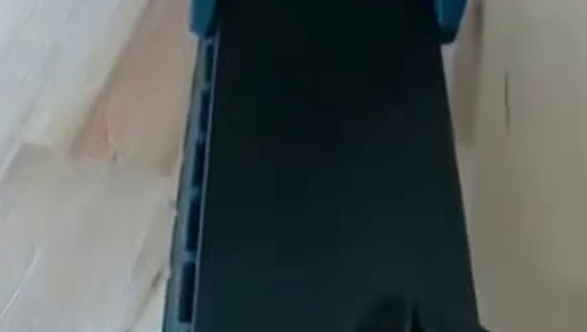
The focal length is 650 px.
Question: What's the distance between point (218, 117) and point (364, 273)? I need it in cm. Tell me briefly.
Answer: Estimated: 4.2 centimeters.

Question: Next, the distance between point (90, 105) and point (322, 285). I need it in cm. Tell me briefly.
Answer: Best guess: 12.1 centimeters.

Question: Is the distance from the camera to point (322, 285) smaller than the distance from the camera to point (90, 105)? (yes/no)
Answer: Yes.

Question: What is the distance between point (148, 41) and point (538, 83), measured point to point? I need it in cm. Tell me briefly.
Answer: Just about 13.3 centimeters.

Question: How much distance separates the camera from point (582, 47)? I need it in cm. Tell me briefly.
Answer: Maybe 23.5 centimeters.

